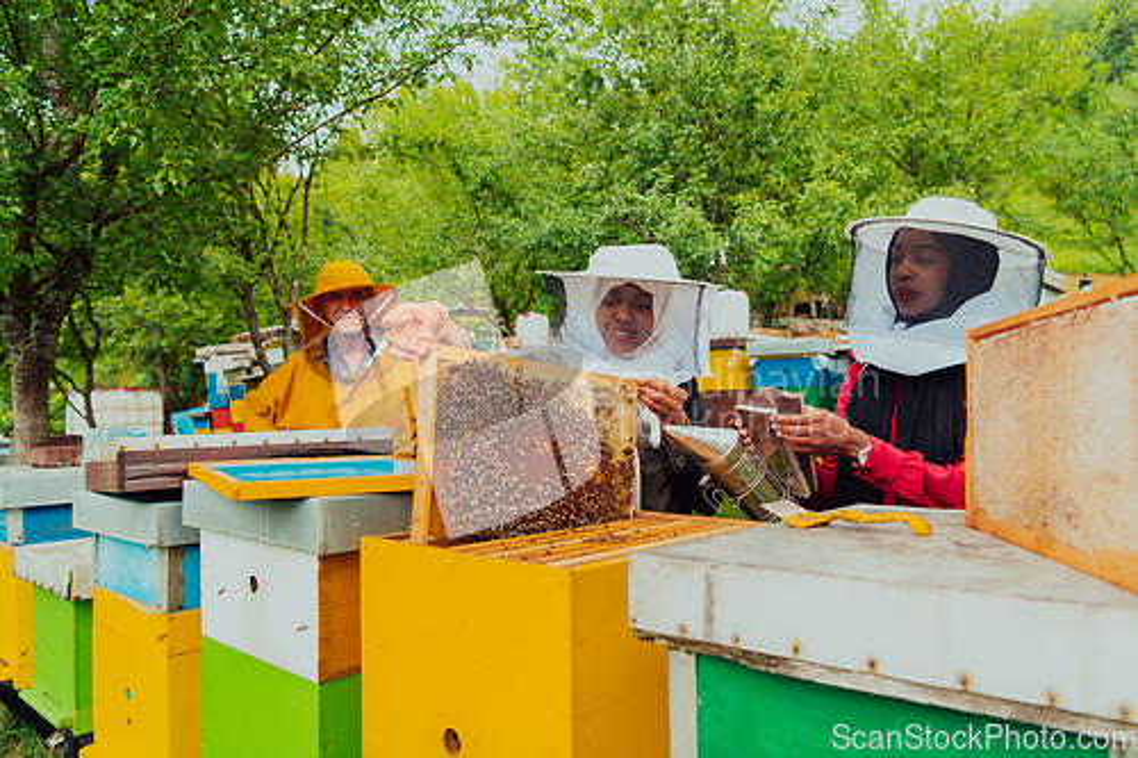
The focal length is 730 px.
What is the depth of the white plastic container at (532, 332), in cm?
428.5
